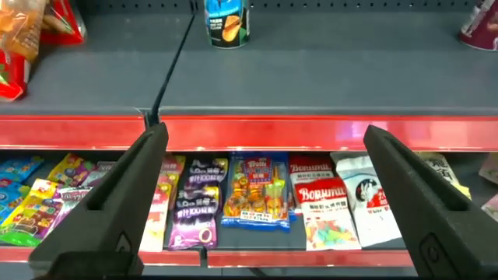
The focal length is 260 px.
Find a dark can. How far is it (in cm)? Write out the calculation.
Location: (226, 12)
Edges: (206, 24), (248, 23)
Size in the image = sqrt((248 - 206)**2 + (24 - 23)**2) = 42 px
Real size ~ 6.0 cm
Distance from the camera = focal length * real size / size in the image = 260 * 6.0 / 42 = 37.1 cm
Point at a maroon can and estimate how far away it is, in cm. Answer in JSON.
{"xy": [478, 35], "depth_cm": 36.6}
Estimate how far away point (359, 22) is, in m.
0.433
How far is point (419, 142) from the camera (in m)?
0.284
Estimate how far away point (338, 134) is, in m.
0.278
